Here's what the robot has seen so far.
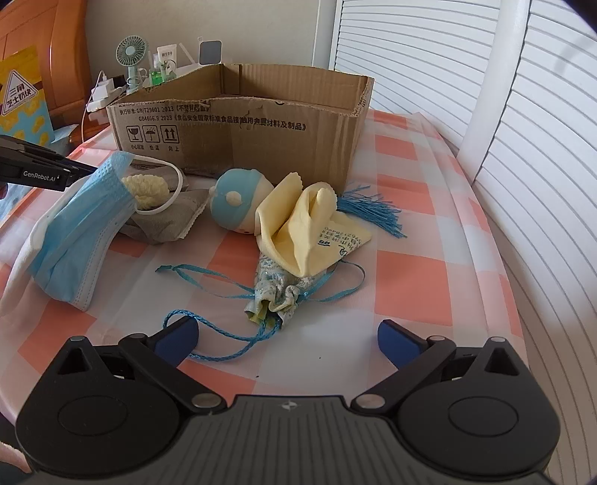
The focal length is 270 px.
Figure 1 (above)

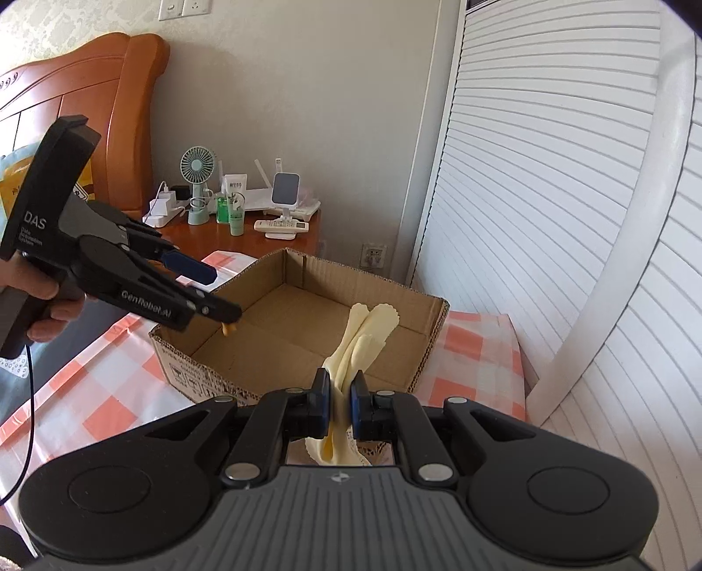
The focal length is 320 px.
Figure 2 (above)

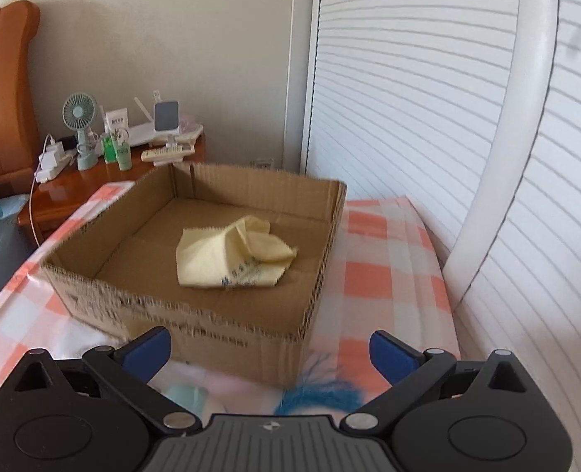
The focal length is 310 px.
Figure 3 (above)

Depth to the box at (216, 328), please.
I'd say 19.6 centimeters.
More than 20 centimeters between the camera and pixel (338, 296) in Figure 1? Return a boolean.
false
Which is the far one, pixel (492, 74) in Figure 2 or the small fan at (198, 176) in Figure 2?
The small fan at (198, 176) in Figure 2 is more distant.
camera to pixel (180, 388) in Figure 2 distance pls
Roughly 32.7 centimeters.
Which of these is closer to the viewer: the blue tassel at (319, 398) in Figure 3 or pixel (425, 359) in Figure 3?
Pixel (425, 359) in Figure 3, it seems.
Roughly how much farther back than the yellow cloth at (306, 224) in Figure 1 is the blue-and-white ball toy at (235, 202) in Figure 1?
Estimated 2.3 centimeters.
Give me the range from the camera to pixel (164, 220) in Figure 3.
Roughly 39.8 centimeters from the viewpoint.
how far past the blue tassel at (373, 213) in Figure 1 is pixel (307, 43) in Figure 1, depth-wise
About 58.3 centimeters further away.
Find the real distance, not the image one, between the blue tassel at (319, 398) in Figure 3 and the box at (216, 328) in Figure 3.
About 10.7 centimeters apart.
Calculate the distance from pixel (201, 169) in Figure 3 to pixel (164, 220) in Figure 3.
Best guess: 8.7 centimeters.
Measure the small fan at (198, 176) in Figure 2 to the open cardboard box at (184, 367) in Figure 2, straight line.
Somewhere around 66.0 centimeters.
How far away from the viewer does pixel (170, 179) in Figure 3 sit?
Maybe 42.7 centimeters.
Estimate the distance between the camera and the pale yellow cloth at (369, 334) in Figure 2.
Depth: 14.1 centimeters.
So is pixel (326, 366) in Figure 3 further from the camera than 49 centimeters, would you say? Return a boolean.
false
